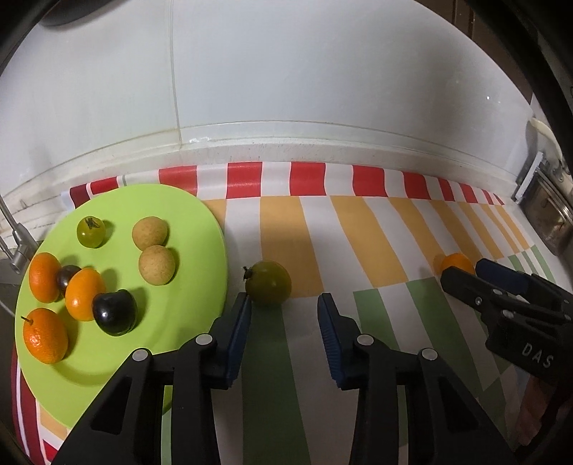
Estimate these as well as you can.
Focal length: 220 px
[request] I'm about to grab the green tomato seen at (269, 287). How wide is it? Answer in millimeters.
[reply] About 27 millimetres.
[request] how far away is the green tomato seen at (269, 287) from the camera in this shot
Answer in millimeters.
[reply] 121 millimetres or so.
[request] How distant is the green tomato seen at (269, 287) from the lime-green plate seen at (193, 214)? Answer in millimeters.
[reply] 88 millimetres or so.
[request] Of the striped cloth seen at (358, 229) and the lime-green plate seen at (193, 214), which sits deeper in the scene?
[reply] I think the striped cloth.
